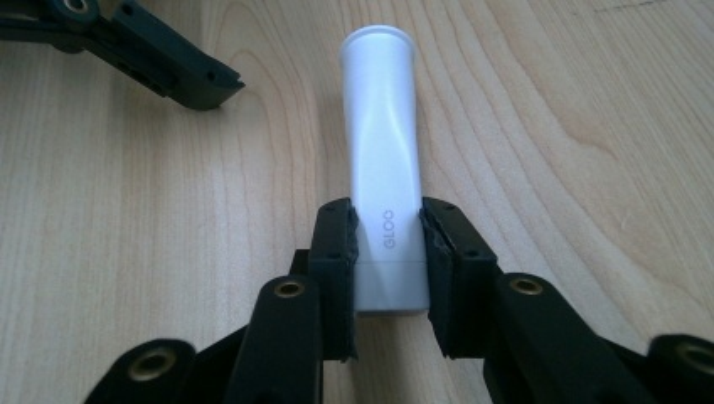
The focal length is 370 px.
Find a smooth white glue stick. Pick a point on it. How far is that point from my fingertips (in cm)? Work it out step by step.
Where the fingertips would meet: pixel (385, 223), depth ≈ 11.2 cm
Smooth white glue stick: pixel (378, 47), depth ≈ 9.8 cm
Forward = object depth - fingertip depth = 9.8 - 11.2 = -1.4 cm
Right of the fingertips ≈ -0.3 cm
Down from the fingertips ≈ -4.8 cm
Total distance = √(forward² + right² + down²) = √((-1.4)² + (-0.3)² + (-4.8)²) = 5.0 cm
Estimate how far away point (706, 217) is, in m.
0.12
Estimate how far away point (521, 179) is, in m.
0.13
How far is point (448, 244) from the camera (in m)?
0.07
